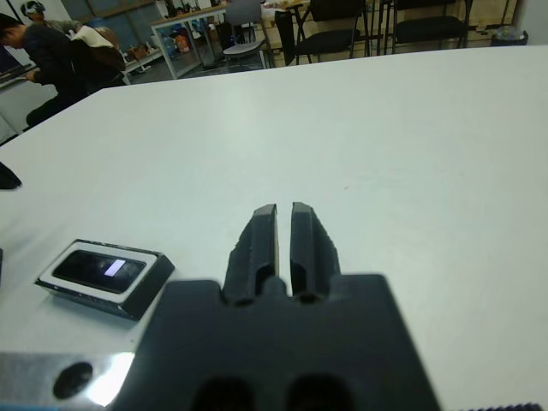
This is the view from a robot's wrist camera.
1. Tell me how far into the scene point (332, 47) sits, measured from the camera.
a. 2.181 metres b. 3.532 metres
a
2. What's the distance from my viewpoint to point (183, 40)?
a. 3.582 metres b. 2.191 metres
a
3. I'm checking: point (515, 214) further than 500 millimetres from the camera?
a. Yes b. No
b
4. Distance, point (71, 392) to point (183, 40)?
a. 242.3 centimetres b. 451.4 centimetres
b
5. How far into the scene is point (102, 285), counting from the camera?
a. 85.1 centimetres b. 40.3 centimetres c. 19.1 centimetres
c
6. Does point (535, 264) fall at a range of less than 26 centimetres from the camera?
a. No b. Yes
b
